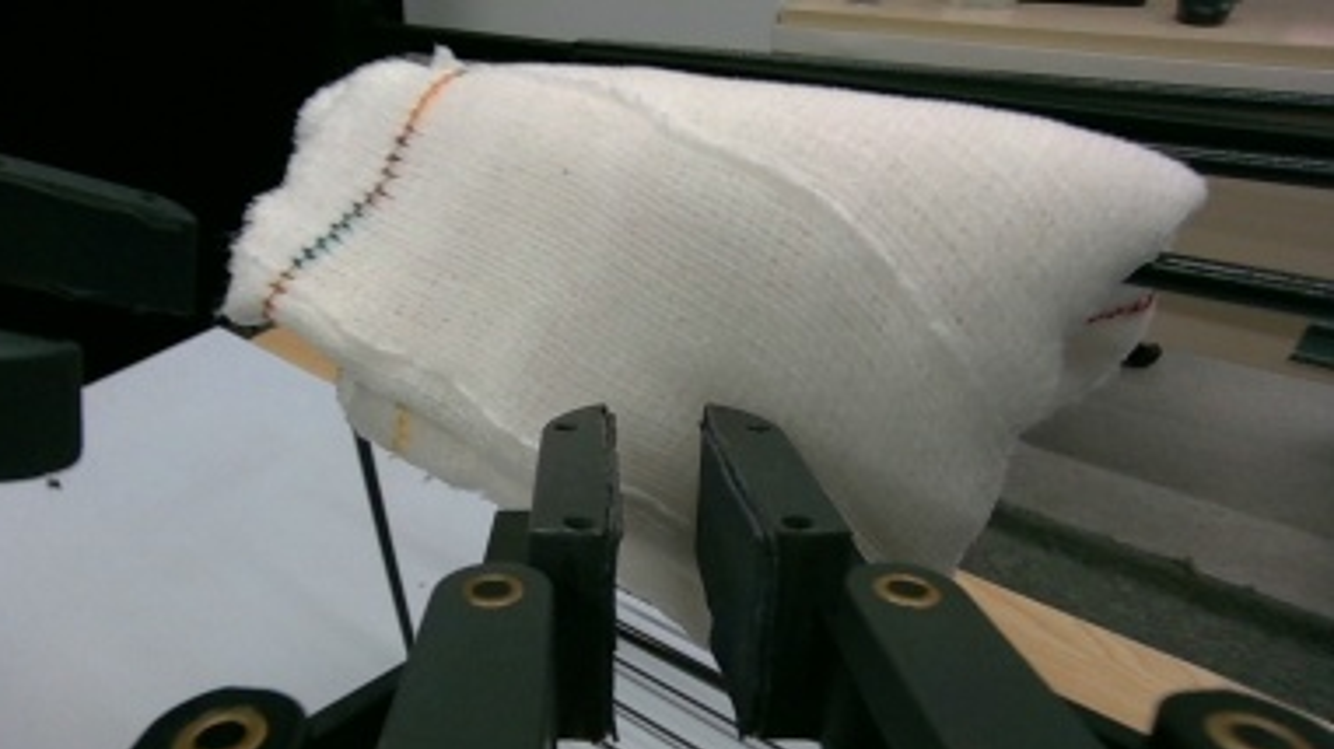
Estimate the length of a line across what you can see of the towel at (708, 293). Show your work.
Physical span ~ 9.3 cm
Edge pixels: (672, 611), (733, 83)
Span in pixels = sqrt((733 - 672)**2 + (611 - 83)**2) = 532 px
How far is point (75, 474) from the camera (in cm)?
48.3
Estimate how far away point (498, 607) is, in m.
0.065
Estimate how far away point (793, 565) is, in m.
0.074
